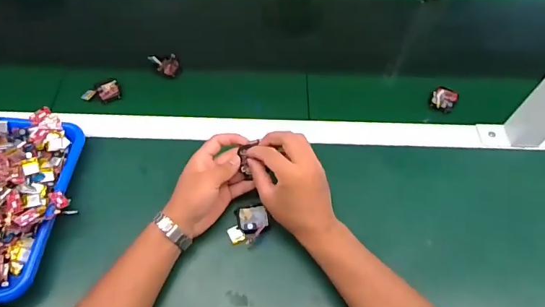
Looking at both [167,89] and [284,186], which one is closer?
[284,186]

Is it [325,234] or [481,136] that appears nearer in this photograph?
[325,234]

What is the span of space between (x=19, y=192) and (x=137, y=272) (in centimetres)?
19.3

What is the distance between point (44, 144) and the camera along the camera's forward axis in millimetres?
538

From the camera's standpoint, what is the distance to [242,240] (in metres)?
0.514

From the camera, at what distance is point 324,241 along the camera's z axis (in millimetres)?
451

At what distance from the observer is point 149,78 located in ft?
2.108

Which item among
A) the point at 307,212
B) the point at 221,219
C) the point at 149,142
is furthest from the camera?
the point at 149,142

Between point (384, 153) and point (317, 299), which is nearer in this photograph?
point (317, 299)

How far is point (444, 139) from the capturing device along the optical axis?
605 mm

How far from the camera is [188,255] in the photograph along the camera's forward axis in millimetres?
497

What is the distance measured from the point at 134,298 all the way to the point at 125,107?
1.010 ft

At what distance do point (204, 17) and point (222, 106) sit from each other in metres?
0.264

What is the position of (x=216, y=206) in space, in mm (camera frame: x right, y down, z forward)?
(-72, 69, 511)

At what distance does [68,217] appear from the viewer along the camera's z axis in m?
0.503

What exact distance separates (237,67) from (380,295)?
0.584 meters

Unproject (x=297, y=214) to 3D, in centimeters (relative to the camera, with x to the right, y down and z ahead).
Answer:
(2.6, 6.8, 45.1)

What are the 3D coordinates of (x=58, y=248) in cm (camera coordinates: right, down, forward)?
(-27.5, 12.2, 50.1)

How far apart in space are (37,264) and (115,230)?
4.54 inches

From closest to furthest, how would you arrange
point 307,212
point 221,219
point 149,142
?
point 307,212
point 221,219
point 149,142

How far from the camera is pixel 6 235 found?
475 millimetres

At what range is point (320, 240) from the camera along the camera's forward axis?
1.483ft

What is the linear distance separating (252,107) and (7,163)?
352 mm
